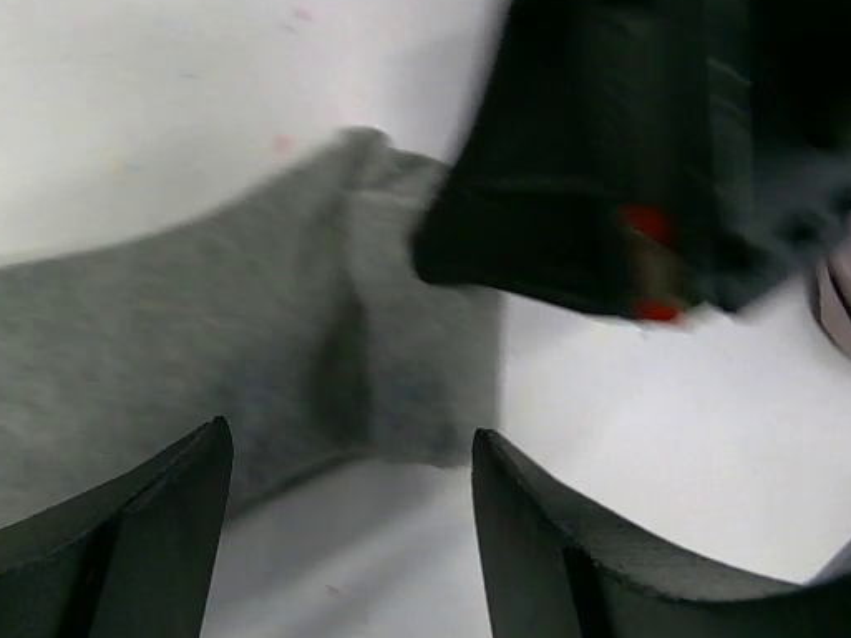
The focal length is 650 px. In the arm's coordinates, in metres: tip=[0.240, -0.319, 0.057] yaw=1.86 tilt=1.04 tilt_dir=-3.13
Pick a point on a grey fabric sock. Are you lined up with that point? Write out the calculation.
Grey fabric sock: pixel (10, 385)
Going straight down, the gripper lands at: (291, 436)
Offset right in the picture: about -0.074 m
Offset up in the picture: about 0.013 m
Picture right, in the arm's axes = (cos(yaw), sin(yaw)) = (cos(1.86), sin(1.86)) = (-0.285, 0.958)
Picture up, in the arm's axes = (-sin(yaw), cos(yaw)) = (-0.958, -0.285)
Move = offset right * picture right + offset up * picture up = -0.074 * (-0.285, 0.958) + 0.013 * (-0.958, -0.285) = (0.009, -0.075) m
New position = tip + move = (0.240, -0.319) + (0.009, -0.075) = (0.249, -0.394) m
Length of the move = sqrt(0.009^2 + (-0.075)^2) = 0.076 m
Lined up (within 0.02 m)? 0.076 >= 0.02, so no
